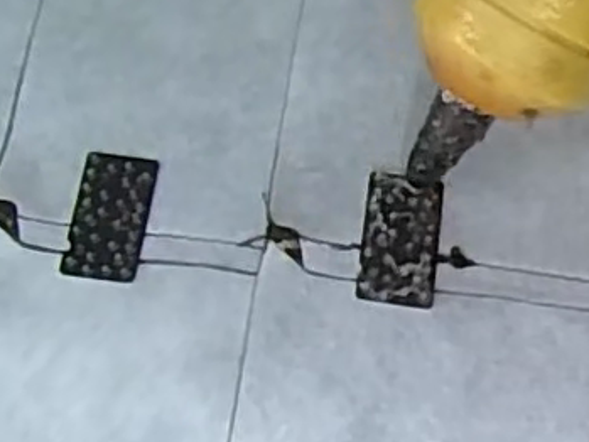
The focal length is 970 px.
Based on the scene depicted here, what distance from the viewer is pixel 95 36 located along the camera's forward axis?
0.227 meters

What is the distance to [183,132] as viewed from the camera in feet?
0.713

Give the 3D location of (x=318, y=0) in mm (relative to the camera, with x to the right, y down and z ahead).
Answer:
(5, -50, 226)

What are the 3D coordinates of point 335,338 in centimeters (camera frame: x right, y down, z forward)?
(0.8, 2.4, 19.8)

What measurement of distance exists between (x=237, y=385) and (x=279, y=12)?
87 mm

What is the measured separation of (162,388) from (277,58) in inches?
3.10

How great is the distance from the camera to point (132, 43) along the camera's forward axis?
226mm

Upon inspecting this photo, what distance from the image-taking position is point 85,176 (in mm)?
213

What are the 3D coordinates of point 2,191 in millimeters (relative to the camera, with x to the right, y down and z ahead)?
(-63, -6, 211)

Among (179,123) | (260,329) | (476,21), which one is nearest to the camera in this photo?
(476,21)

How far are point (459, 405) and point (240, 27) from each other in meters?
0.098

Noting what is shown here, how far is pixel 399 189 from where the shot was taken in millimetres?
208

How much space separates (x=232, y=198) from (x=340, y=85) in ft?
0.116

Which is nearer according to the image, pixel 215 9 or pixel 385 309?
pixel 385 309

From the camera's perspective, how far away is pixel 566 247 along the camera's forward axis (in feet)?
0.678

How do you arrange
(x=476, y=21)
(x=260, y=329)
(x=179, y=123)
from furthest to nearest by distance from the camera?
(x=179, y=123) > (x=260, y=329) > (x=476, y=21)

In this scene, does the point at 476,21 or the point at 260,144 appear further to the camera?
the point at 260,144

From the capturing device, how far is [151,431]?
0.195m

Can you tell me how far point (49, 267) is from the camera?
0.675ft

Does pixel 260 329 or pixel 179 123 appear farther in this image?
pixel 179 123

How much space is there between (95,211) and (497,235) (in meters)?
0.086

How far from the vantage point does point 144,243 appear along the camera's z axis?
0.680ft
